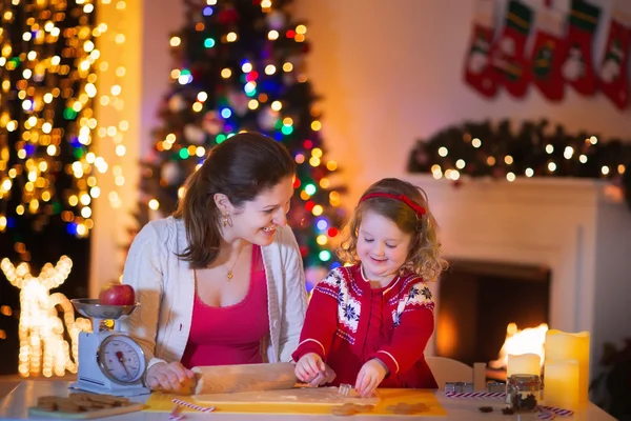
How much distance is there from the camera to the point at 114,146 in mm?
6008

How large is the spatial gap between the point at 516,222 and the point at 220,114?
5.47 ft

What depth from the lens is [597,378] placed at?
4.61m

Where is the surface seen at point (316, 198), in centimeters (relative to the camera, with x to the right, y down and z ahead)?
(0, -6, 510)

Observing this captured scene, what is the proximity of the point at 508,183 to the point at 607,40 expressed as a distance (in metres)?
0.93

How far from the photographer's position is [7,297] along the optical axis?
5.20 metres

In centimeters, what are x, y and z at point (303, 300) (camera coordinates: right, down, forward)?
(-4, 28, 292)

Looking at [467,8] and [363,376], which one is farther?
[467,8]

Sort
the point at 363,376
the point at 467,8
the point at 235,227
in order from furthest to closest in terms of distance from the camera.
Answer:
1. the point at 467,8
2. the point at 235,227
3. the point at 363,376

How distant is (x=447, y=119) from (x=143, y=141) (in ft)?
6.15

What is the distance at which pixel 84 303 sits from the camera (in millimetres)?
2207

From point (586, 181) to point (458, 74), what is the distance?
1255 millimetres

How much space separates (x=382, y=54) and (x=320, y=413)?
4076 mm

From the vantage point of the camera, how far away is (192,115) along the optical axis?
16.4ft

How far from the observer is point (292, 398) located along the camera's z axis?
2.21 meters

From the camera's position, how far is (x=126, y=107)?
6.00 metres

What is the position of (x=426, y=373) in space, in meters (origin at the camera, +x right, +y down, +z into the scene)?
(0.30, 0.43, 2.55)

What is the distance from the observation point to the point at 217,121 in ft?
16.3

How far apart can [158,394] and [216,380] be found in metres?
0.14

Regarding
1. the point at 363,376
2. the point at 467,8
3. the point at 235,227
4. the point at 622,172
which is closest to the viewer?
the point at 363,376

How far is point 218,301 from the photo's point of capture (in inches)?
108

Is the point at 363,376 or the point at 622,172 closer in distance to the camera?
the point at 363,376

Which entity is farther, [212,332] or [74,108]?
[74,108]
